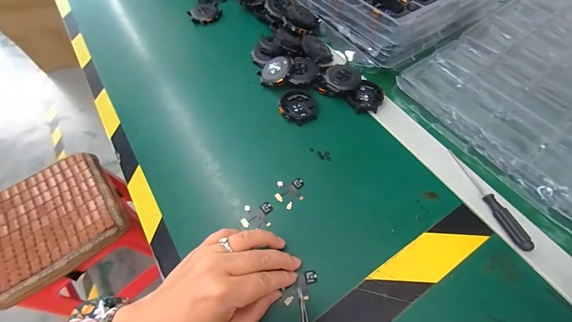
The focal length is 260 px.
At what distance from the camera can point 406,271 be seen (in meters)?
0.25

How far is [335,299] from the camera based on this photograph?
0.24 metres

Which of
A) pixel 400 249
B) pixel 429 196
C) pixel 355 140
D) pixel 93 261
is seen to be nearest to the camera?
pixel 400 249

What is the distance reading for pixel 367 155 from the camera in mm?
319

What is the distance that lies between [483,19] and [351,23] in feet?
0.77

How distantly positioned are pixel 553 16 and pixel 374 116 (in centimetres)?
38.3

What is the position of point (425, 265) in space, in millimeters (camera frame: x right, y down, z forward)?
(136, 102, 256)

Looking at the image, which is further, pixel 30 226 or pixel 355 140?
pixel 30 226

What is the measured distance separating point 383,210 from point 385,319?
10.2 cm

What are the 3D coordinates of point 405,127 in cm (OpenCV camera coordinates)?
(15.4, -4.4, 34.0)

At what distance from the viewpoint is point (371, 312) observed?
23.7 cm

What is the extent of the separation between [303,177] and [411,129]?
156 millimetres

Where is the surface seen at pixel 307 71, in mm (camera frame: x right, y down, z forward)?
(30, -126, 370)

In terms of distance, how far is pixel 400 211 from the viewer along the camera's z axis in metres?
0.28

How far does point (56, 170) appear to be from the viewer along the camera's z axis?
672 millimetres

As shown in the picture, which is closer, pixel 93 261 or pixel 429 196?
pixel 429 196

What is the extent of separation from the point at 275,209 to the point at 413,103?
246 mm

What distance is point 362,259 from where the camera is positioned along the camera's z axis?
259mm

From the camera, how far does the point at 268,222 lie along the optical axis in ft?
0.92

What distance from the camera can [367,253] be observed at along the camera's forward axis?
10.29 inches

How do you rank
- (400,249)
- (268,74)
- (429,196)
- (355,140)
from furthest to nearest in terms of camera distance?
(268,74)
(355,140)
(429,196)
(400,249)

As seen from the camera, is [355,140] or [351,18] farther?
[351,18]

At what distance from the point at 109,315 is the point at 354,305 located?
208mm
